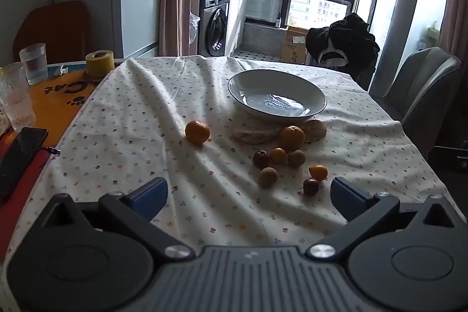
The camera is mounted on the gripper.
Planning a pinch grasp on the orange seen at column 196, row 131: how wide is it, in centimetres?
4.0
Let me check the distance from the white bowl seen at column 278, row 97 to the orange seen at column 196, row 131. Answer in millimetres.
235
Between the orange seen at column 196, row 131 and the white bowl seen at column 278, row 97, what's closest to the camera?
orange
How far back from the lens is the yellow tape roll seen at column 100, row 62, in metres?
0.538
